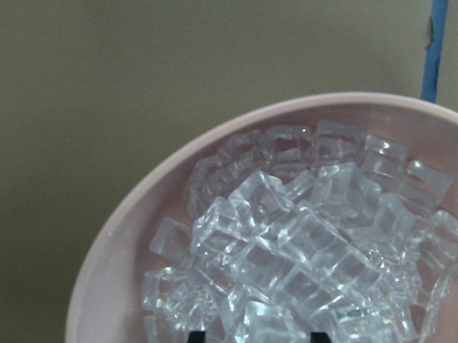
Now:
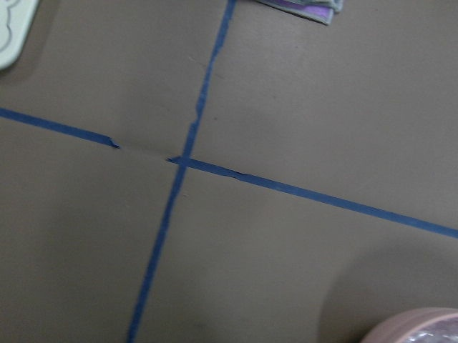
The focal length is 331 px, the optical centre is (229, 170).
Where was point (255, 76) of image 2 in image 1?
out of view
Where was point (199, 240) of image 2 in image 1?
out of view
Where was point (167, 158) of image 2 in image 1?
out of view
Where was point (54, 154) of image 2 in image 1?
out of view
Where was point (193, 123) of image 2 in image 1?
out of view
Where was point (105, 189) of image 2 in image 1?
out of view
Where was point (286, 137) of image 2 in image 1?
out of view
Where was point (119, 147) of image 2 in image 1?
out of view
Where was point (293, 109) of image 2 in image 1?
out of view
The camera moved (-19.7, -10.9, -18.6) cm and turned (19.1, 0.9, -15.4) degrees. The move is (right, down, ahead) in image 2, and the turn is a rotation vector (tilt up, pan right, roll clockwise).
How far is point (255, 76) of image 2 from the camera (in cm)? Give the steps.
Same point in image 1: out of view, so can't triangulate
Depth by eye ≈ 38.9 cm
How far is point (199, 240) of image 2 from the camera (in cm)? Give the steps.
Same point in image 1: out of view, so can't triangulate
Depth by eye ≈ 37.1 cm
